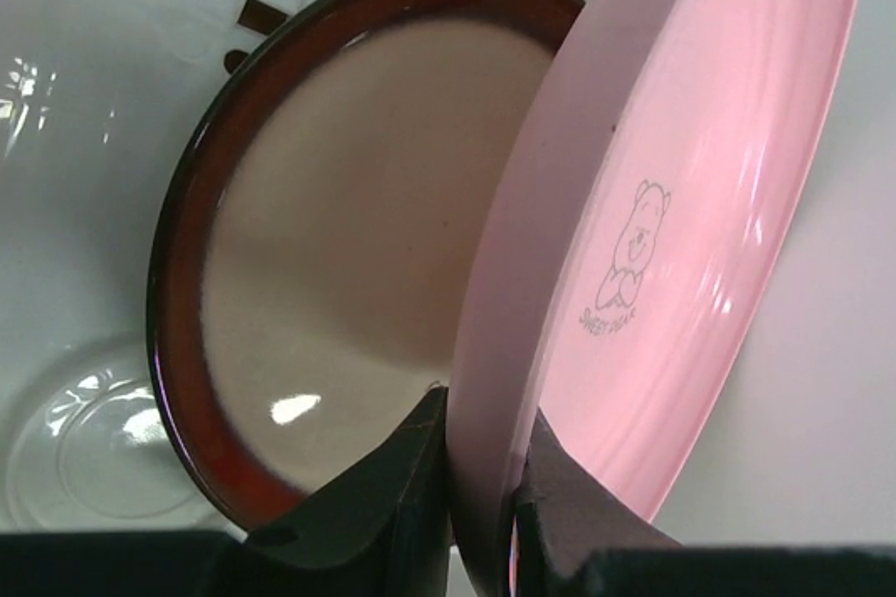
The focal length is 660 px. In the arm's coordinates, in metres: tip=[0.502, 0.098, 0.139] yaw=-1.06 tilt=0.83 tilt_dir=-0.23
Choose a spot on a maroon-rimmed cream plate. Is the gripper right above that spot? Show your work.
Maroon-rimmed cream plate: at (333, 241)
Where the gripper would land: (348, 323)
Error right in the image: about -0.004 m
Error up in the image: about 0.028 m
Image right, in the arm's axes = (cos(yaw), sin(yaw)) = (cos(-1.06), sin(-1.06)) = (0.489, -0.872)
Image up, in the arm's axes = (-sin(yaw), cos(yaw)) = (0.872, 0.489)
Move = error right * image right + error up * image up = -0.004 * (0.489, -0.872) + 0.028 * (0.872, 0.489) = (0.022, 0.017) m
New position = tip + move = (0.502, 0.098) + (0.022, 0.017) = (0.524, 0.115) m
Length of the move = sqrt(0.022^2 + 0.017^2) = 0.028 m
Lined up (within 0.02 m)? 0.028 >= 0.02, so no
